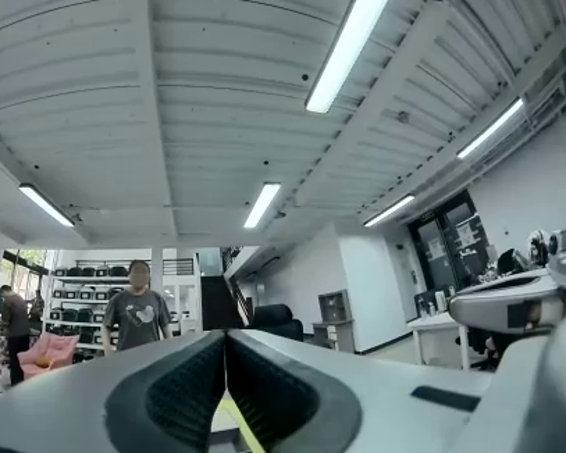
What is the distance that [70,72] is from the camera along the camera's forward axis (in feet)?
2.73

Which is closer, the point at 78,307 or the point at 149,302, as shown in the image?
the point at 149,302

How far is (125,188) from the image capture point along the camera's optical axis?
2248 mm

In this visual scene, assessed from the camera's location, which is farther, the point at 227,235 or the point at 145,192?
the point at 227,235

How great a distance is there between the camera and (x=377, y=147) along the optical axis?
108.43 inches

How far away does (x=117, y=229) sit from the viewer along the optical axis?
3146 millimetres

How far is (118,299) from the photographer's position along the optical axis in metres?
1.20

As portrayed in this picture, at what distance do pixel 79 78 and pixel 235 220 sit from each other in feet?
10.46

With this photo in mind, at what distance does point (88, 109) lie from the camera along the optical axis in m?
1.16

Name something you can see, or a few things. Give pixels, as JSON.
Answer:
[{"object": "box", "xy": [227, 442]}]

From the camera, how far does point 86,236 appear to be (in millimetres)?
2869

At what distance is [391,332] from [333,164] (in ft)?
11.84

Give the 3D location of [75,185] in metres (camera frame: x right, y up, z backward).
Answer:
(-2.638, 0.576, -1.844)

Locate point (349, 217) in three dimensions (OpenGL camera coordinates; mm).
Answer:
(1470, 197, -4733)

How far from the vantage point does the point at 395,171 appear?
3417mm

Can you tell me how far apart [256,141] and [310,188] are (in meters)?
1.17

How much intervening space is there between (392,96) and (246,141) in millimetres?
1485
